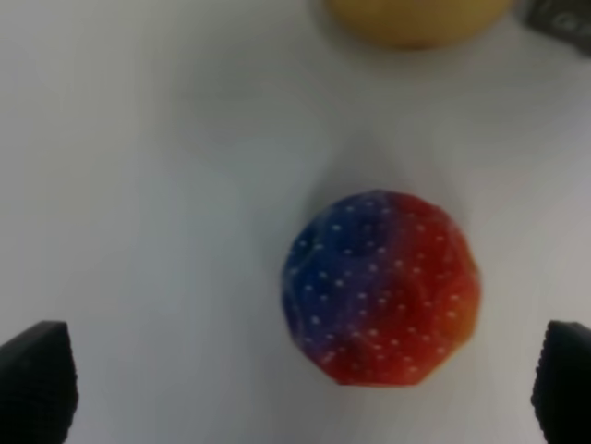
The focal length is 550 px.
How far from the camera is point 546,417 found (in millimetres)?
118

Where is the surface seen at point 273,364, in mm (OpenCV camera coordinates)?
(-8, 54, 216)

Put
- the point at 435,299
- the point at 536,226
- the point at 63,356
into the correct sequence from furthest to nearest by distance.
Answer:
1. the point at 536,226
2. the point at 435,299
3. the point at 63,356

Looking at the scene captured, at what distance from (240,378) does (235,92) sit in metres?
0.113

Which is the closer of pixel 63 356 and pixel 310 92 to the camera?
pixel 63 356

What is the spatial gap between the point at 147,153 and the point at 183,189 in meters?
0.021

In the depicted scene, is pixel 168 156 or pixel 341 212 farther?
pixel 168 156

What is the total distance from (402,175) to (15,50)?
168 millimetres

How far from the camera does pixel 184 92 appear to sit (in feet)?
0.738

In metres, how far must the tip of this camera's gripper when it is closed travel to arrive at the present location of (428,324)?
0.047

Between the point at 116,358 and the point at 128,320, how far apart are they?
0.016 meters

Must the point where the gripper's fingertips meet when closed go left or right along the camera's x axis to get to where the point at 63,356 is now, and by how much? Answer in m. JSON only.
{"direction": "left", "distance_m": 0.051}

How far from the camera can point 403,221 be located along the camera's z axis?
0.161 metres

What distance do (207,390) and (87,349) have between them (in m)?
0.052

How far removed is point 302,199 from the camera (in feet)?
0.712

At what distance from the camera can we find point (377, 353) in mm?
156

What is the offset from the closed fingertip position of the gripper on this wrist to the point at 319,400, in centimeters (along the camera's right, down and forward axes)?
(0.6, 3.6, 9.3)

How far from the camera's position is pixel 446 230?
164mm

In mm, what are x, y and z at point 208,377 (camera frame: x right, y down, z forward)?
(-33, 60, 219)

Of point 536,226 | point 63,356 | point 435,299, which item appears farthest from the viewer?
point 536,226

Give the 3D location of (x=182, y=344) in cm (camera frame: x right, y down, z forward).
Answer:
(-4.4, 4.7, 22.2)

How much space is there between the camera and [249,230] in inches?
8.65

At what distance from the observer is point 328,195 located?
216 mm

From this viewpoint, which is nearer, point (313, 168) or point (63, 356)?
point (63, 356)

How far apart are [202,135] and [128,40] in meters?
0.050

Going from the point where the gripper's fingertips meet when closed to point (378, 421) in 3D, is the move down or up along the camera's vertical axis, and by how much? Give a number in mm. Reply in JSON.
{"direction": "down", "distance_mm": 43}

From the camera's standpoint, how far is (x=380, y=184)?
0.213 meters
